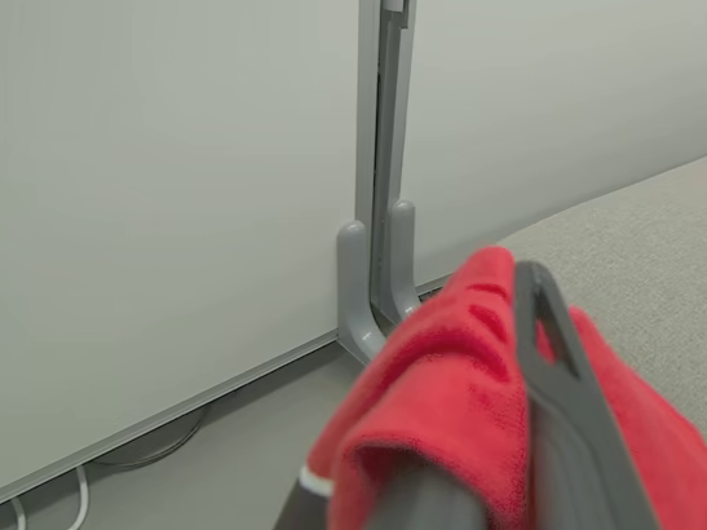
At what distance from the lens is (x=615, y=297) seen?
0.494m

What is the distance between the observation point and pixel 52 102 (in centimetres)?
55.3

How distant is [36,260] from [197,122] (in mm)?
176

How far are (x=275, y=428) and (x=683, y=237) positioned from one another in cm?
56.1

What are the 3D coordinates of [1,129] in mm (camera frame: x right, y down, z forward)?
(-257, -103, 545)

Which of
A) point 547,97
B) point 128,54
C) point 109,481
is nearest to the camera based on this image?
point 128,54

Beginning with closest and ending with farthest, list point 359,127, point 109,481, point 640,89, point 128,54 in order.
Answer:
1. point 128,54
2. point 359,127
3. point 109,481
4. point 640,89

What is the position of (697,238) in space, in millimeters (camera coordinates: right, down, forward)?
(324, -24, 549)

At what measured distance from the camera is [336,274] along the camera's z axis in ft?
2.737

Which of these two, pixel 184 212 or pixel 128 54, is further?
pixel 184 212

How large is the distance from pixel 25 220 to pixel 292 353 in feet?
1.192

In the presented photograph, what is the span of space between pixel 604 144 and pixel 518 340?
42.22 inches

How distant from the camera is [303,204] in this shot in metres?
0.746

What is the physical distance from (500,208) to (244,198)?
43.3 cm

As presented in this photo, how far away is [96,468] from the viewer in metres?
0.825

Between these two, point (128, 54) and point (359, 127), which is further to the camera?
point (359, 127)

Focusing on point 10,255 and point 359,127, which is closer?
point 10,255

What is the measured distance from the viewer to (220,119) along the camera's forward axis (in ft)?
2.084

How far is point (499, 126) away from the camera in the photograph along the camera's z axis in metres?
0.873

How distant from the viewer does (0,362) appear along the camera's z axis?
646mm

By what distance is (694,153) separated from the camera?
1284 millimetres

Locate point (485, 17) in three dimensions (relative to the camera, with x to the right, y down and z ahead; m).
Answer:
(0.156, -0.304, 0.750)

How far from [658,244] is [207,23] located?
0.446 metres
